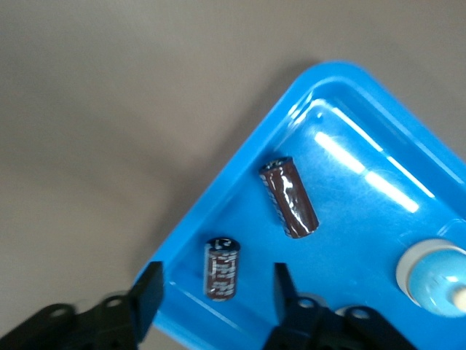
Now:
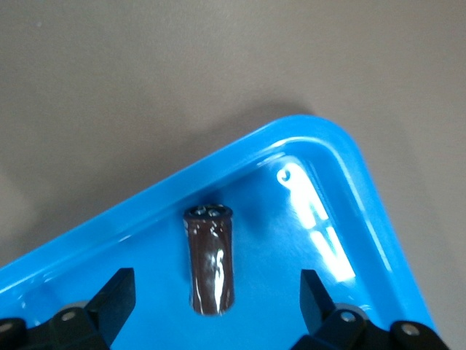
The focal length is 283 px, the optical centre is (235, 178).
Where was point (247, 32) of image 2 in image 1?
[251, 25]
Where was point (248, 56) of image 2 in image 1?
[259, 42]
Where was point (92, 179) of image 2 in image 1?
[185, 175]
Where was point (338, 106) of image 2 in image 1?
[340, 47]
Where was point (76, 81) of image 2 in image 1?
[150, 112]
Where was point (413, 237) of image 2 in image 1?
[444, 123]
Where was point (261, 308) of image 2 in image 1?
[340, 224]
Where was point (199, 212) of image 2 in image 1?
[268, 167]
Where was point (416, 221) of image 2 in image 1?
[441, 109]
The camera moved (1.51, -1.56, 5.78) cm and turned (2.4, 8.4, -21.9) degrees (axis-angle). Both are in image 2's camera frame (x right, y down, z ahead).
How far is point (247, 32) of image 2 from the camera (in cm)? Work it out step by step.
Match in image 1: (251, 25)
Lens distortion: small
Corrected for the turn = (251, 25) rotated by (-2.4, -8.4, 21.9) degrees = (263, 50)
Disparity in y = 50 − 32 = 18 px
Pixels from centre = 50 − 178 = -128 px
Depth = (focal length × move down − pixels from centre × move ahead) / disparity = (283 × (-1.56) − (-128) × 5.78) / 18 = (-441.48 − (-739.84)) / 18 = 298.36 / 18 = 16.6 cm
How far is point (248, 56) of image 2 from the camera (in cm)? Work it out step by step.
Match in image 1: (259, 42)
Lens distortion: small
Corrected for the turn = (259, 42) rotated by (-2.4, -8.4, 21.9) degrees = (264, 68)
Disparity in x = 264 − 248 = 16 px
Pixels from centre = 264 − 235 = 29 px
Depth = (focal length × move right − pixels from centre × move ahead) / disparity = (283 × 1.51 − 29 × 5.78) / 16 = (427.33 − 167.62) / 16 = 259.71 / 16 = 16.2 cm
